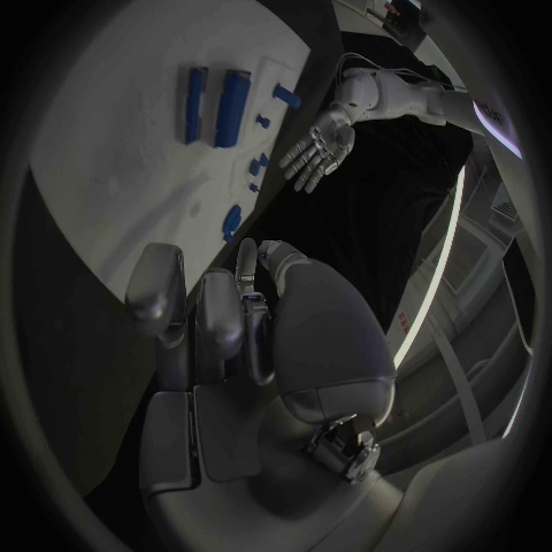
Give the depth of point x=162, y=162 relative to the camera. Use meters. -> 0.099
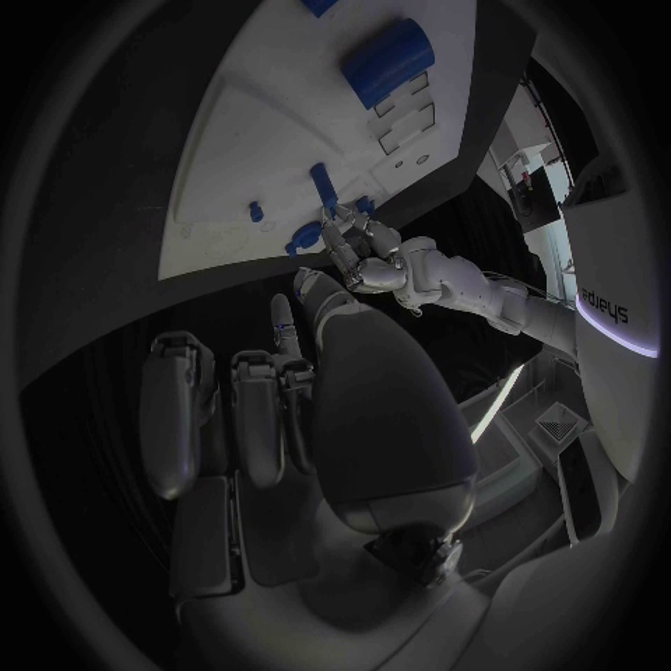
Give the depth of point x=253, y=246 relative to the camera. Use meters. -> 0.274
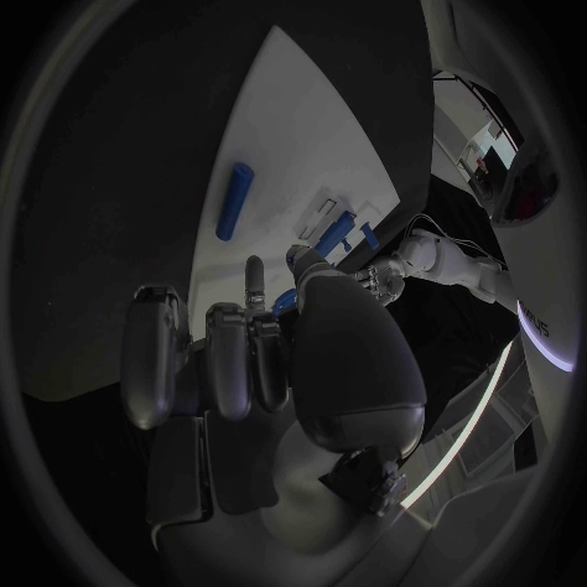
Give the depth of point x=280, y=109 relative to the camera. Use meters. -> 0.080
